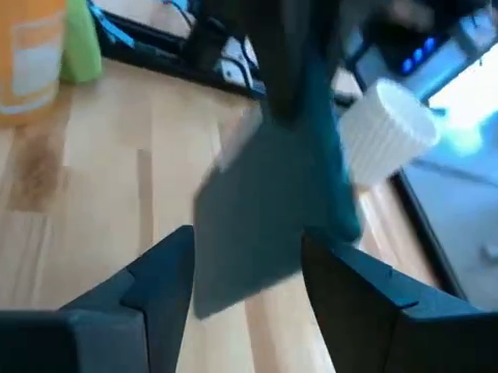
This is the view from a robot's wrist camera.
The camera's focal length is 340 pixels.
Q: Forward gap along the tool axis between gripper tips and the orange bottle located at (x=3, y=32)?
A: About 175 mm along the axis.
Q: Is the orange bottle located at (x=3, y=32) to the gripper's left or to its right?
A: Left, as far as I can tell.
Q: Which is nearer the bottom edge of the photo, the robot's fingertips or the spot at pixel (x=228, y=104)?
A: The robot's fingertips are nearer the bottom of the photo than the spot at pixel (x=228, y=104).
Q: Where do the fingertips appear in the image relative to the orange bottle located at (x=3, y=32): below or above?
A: The fingertips appear below the orange bottle located at (x=3, y=32) in the image.
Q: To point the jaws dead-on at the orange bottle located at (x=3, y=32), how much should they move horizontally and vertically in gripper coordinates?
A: Move the gripper 175 mm to the left and 76 mm up.
